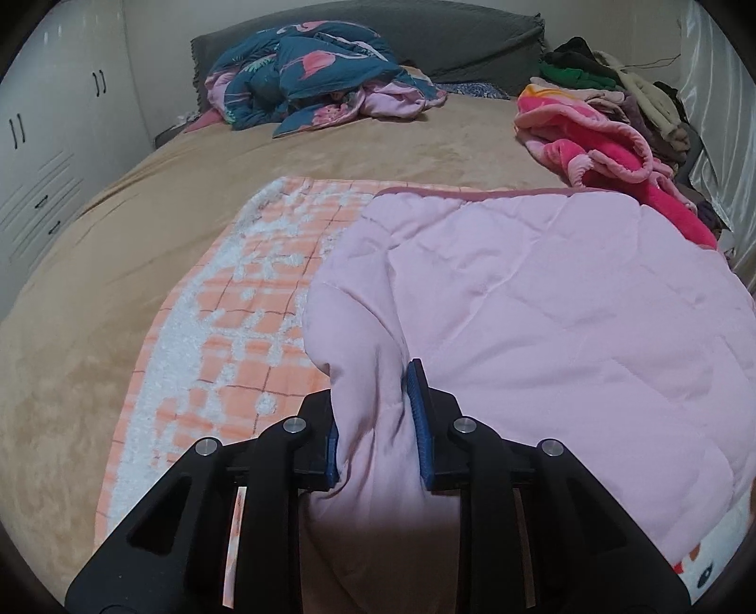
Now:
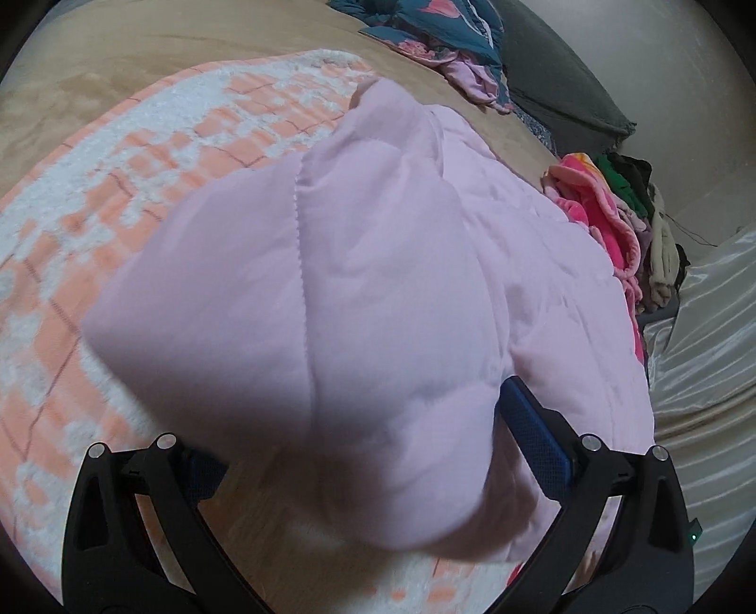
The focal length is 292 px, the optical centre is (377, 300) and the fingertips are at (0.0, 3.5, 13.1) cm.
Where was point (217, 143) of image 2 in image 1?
[227, 381]
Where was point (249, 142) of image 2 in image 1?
[250, 362]
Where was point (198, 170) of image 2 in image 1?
[229, 420]
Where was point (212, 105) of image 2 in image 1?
[199, 341]
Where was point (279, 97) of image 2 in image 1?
[245, 288]
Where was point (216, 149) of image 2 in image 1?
[229, 388]
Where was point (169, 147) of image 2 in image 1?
[195, 410]
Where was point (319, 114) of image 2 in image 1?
[289, 278]
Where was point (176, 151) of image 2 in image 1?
[202, 411]
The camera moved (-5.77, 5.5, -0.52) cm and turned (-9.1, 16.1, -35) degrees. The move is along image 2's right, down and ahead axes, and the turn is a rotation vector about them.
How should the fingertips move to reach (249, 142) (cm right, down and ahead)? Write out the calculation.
Match in image 1: (250, 362)
Lens distortion: too large to triangulate
Depth ≈ 18.1 cm
Right of the camera ≈ -9.6 cm
Down from the camera ≈ -11.9 cm
Offset = (right, down, depth) − fingertips = (-9.6, -11.9, 18.1) − (0.0, 3.5, 13.1) = (-9.6, -15.4, 5.0) cm
Would closing now pinch that exact spot? no
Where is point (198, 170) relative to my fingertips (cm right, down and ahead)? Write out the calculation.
Match in image 1: (229, 420)
Lens distortion: significant, but it mostly cancels in the depth
With the camera's turn undone = (229, 420) rotated by (9.1, -16.1, 35) degrees = (75, 239)
Disparity in x = 75 − 198 = -123 px
Pixels from centre = 75 − 377 = -302 px
Depth = (focal length × move right − pixels from centre × move ahead) / disparity = (292 × (-5.77) − (-302) × (-0.52)) / (-123) = (-1684.84 − 157.04) / (-123) = -1841.88 / (-123) = 15.0 cm
Right of the camera ≈ -11.7 cm
Down from the camera ≈ -8.5 cm
Offset = (right, down, depth) − fingertips = (-11.7, -8.5, 15.0) − (0.0, 3.5, 13.1) = (-11.7, -12.0, 1.9) cm
Would closing now pinch that exact spot? no
